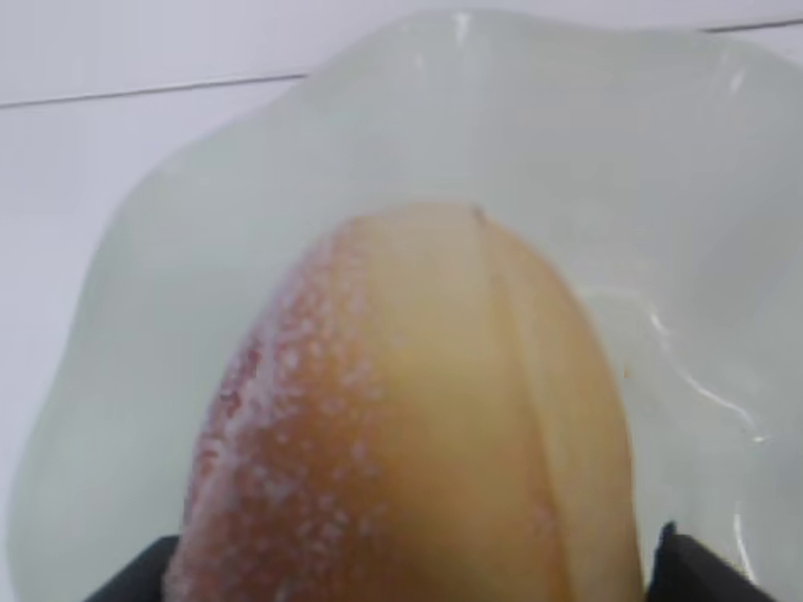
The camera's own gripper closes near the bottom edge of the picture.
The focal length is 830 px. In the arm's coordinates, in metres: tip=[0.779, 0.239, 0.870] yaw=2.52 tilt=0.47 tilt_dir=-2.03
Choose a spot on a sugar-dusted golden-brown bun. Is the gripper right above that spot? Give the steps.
Sugar-dusted golden-brown bun: pixel (417, 521)
Spot straight below the gripper: (425, 594)
Error right in the picture ≈ 0.001 m
Error up in the picture ≈ 0.013 m
Picture right, in the arm's axes = (cos(yaw), sin(yaw)) = (cos(2.52), sin(2.52)) = (-0.813, 0.582)
Picture up, in the arm's axes = (-sin(yaw), cos(yaw)) = (-0.582, -0.813)
Move = error right · picture right + error up · picture up = 0.001 · (-0.813, 0.582) + 0.013 · (-0.582, -0.813) = (-0.008, -0.010) m
Target = tip + move = (0.779, 0.239) + (-0.008, -0.010) = (0.771, 0.229) m
Distance to move = √((-0.008)² + (-0.010)²) = 0.013 m
Lined up (within 0.02 m)? 0.013 < 0.02, so yes
